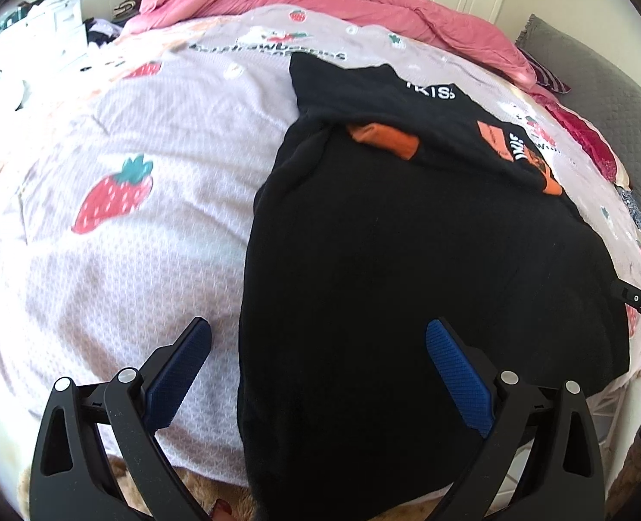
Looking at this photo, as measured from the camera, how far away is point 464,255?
0.15 m

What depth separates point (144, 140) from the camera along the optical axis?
17.2 centimetres

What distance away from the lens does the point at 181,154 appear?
0.16 meters

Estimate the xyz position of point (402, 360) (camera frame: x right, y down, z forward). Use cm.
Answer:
(3.8, 4.7, 11.4)

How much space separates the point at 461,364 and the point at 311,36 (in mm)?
569

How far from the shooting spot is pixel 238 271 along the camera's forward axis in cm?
12.3

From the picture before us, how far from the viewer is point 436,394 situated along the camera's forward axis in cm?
10.8

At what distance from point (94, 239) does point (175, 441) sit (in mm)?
118

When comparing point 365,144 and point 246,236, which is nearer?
point 246,236

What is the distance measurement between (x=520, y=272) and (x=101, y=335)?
0.27 metres

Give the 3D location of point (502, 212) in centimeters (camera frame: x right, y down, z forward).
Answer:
(15.3, -3.8, 18.3)

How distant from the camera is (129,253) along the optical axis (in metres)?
0.11

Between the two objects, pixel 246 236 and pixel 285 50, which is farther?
pixel 285 50

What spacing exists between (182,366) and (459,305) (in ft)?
0.45

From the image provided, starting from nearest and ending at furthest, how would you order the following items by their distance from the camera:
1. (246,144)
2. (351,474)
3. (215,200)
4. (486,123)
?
1. (351,474)
2. (215,200)
3. (246,144)
4. (486,123)

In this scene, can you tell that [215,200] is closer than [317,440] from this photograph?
No

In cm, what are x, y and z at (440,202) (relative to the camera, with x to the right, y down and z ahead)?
(8.5, -4.0, 17.1)

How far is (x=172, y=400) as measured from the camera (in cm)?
7.1

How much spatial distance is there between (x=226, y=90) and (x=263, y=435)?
29.2 centimetres

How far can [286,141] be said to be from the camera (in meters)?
0.18

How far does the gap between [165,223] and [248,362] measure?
0.08m

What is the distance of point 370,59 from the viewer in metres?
0.35

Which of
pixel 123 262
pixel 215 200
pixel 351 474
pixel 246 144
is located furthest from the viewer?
pixel 246 144
